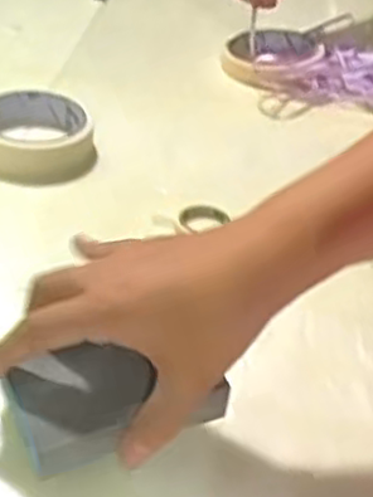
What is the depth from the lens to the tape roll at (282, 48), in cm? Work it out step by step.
Edge pixels: (230, 77), (300, 31)
Physical span across the view ≈ 7.5 cm
Apparent span = √((300 - 230)² + (77 - 31)²) = 84 px
Focal length ≈ 810 px
Distance = focal length · physical span / apparent span = 810 · 7.5 / 84 = 72.3 cm
